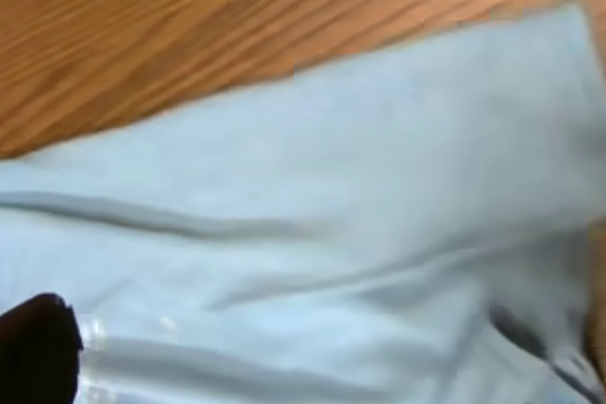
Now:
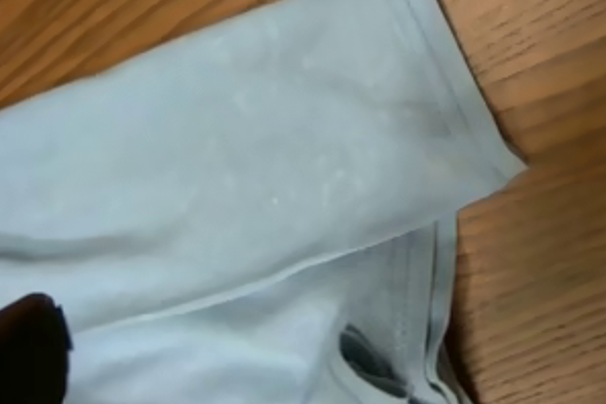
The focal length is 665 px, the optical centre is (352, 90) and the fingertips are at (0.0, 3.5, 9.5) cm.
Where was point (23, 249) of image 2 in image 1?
[189, 227]
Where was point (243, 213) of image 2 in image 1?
[399, 211]
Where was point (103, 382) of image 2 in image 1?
[257, 349]
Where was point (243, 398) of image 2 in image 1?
[391, 370]
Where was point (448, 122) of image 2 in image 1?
[591, 144]
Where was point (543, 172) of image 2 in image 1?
out of view
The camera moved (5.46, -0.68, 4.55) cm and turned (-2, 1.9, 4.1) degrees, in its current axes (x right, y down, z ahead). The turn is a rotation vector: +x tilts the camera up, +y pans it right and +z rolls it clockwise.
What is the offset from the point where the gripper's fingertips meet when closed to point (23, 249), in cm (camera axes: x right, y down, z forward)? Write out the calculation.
Same point in image 1: (189, 227)
Lens distortion: small
Without the rotation = (189, 227) rotated by (2, -1.9, -4.1) degrees = (176, 216)
Shift in x = 176 - 23 = 153 px
Pixels from centre = 176 - 352 = -176 px
Depth = (focal length * move right - pixels from centre * move ahead) / shift = (665 * 5.46 - (-176) * 4.55) / 153 = (3630.9 - (-800.8)) / 153 = 4431.7 / 153 = 29.0 cm
Right of the camera ≈ -14.5 cm
Down from the camera ≈ 7.0 cm
Offset = (right, down, depth) - fingertips = (-14.5, 7.0, 29.0) - (0.0, 3.5, 9.5) = (-14.5, 3.5, 19.5) cm
Between the fingers? no
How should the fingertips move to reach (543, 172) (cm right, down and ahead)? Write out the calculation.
Same point in image 1: out of view, so can't triangulate
Depth by eye ≈ 23.2 cm
Right of the camera = (x - centre x) * depth / focal length = (543 - 352) * 23.2 / 665 = 6.7 cm
Down from the camera = (y - centre y) * depth / focal length = (172 - 90) * 23.2 / 665 = 2.9 cm
Offset = (right, down, depth) - fingertips = (6.7, 2.9, 23.2) - (0.0, 3.5, 9.5) = (6.7, -0.6, 13.7) cm
Between the fingers? no
